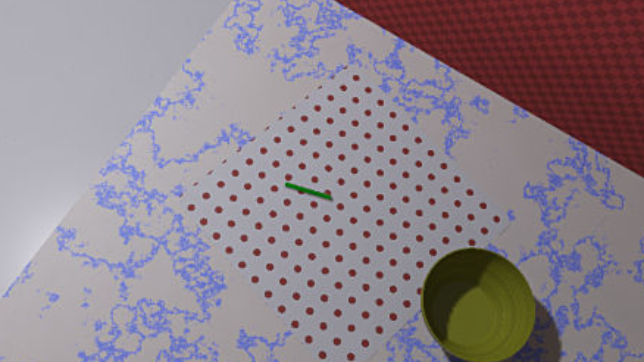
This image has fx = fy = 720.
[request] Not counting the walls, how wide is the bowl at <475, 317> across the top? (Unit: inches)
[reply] 6.7
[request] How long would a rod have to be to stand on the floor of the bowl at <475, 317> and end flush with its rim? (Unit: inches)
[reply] 2.8
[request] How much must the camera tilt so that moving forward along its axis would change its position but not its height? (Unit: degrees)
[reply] 67
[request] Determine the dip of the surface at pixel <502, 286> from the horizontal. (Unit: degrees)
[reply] 59
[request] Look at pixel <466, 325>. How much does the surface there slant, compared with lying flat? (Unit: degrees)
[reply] 0
